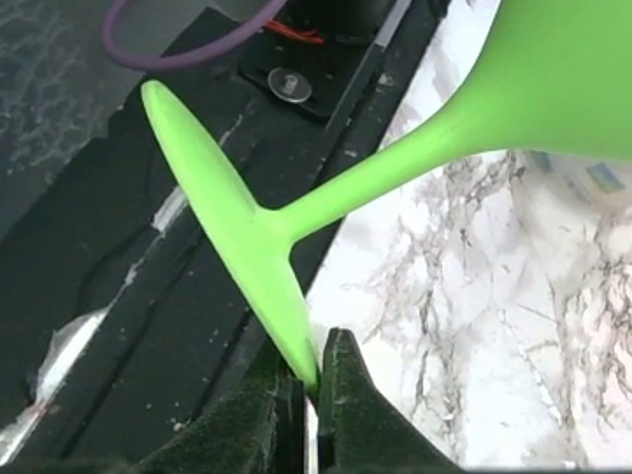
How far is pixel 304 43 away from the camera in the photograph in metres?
0.490

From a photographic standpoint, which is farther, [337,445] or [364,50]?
[364,50]

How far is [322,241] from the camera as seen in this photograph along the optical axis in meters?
0.412

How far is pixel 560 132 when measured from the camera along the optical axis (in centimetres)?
13.3

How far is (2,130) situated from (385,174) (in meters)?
0.307

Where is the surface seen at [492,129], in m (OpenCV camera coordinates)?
(0.035, -0.021, 0.135)

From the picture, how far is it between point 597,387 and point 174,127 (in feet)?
1.206

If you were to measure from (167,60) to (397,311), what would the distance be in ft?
0.652

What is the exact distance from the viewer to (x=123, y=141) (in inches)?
15.77

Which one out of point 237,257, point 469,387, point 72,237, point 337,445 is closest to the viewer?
point 337,445

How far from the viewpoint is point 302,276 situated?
392mm

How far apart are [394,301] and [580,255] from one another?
0.524ft

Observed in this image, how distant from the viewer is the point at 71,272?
1.137 feet

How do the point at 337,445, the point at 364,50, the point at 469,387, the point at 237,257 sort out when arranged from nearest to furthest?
the point at 337,445 < the point at 237,257 < the point at 469,387 < the point at 364,50

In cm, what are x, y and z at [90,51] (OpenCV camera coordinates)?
(-13.8, -11.4, 43.0)

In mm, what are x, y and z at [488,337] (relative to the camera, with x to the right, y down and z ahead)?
(105, 61, 411)

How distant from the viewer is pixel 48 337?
32.5 centimetres

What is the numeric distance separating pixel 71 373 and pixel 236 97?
0.209 m

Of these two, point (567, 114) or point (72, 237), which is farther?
point (72, 237)

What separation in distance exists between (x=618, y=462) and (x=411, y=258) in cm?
17.1

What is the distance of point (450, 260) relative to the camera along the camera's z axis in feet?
1.425

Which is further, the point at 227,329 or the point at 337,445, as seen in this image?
the point at 227,329

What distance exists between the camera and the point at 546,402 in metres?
0.398
